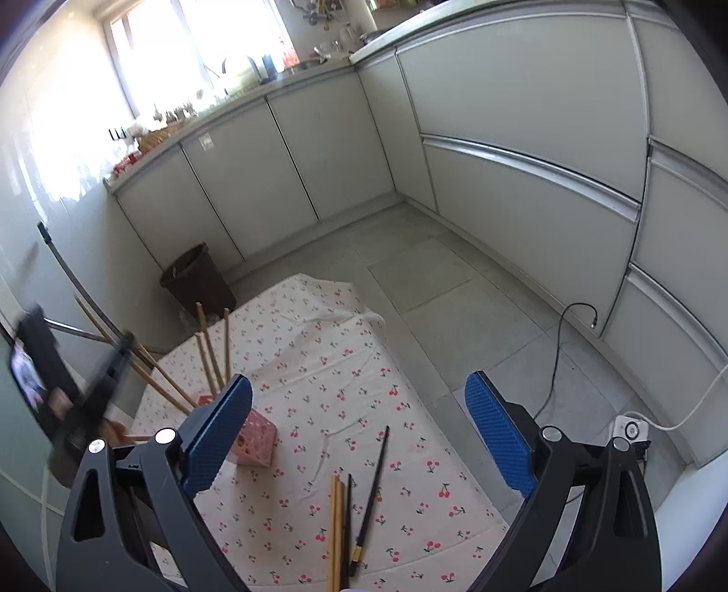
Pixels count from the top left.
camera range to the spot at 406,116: 81 cm.
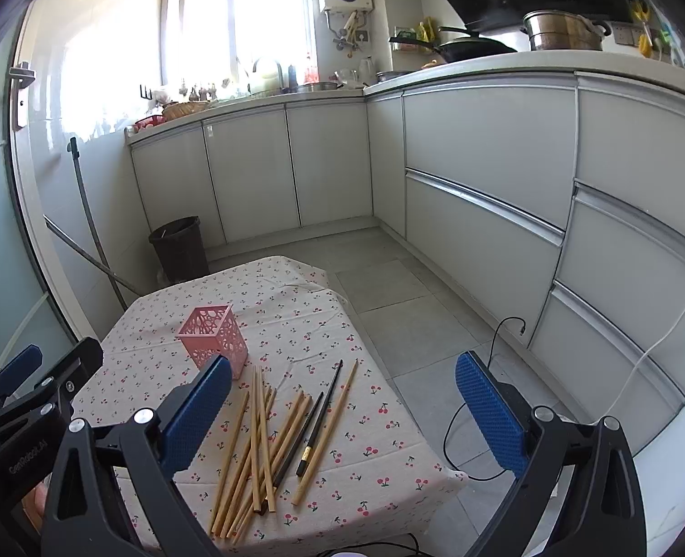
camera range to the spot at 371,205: 151 cm.
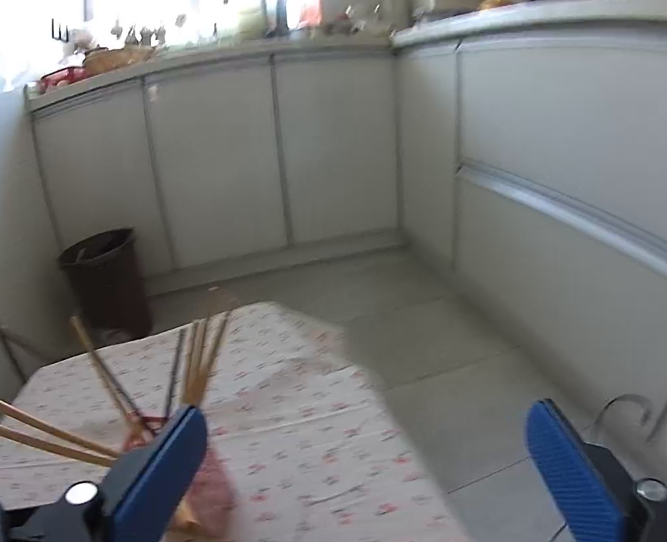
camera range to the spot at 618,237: 54 cm.
